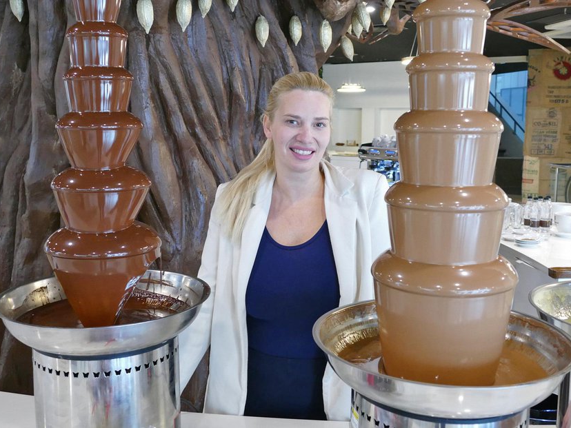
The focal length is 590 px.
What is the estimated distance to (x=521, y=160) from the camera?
13.2m

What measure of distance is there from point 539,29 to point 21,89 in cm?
793

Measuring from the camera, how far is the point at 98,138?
0.92 metres

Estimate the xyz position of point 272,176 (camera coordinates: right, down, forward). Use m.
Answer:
(-0.04, -0.11, 1.79)

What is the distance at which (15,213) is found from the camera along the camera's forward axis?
3.00m

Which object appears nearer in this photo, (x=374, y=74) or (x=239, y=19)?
(x=239, y=19)

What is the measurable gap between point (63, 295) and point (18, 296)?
11 centimetres

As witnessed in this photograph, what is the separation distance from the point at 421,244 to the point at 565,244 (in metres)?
3.41

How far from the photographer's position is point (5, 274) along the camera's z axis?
3.04 m

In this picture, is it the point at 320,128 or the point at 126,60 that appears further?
the point at 126,60

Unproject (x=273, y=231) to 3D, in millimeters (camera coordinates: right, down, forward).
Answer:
(-36, 51, 1733)

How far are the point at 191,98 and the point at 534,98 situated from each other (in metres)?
8.60

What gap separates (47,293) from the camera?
1.10 m

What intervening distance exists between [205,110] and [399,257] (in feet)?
7.24

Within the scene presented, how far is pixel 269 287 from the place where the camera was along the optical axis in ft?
5.44

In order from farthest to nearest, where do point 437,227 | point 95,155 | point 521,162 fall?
point 521,162 → point 95,155 → point 437,227

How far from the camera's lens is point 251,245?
5.39 ft

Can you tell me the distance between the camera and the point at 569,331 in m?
0.77

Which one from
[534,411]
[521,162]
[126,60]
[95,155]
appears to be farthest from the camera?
[521,162]

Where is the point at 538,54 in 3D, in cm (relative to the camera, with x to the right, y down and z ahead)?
(428, -271, 989)

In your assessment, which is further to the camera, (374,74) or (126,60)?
(374,74)

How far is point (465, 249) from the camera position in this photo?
0.68 meters

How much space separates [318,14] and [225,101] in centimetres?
73
